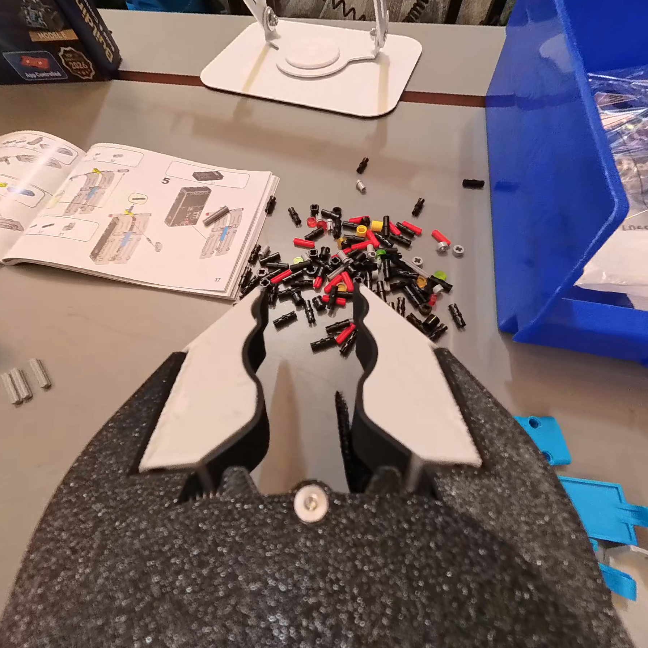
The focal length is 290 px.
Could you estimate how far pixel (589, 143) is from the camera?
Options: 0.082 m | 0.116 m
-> 0.116 m
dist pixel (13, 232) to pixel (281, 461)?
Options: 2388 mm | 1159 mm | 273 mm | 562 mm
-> 273 mm
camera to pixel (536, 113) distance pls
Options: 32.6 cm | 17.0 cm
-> 17.0 cm
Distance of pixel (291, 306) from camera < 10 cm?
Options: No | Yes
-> No
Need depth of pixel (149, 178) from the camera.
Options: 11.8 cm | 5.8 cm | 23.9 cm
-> 23.9 cm
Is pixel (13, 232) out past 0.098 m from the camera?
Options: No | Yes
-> Yes
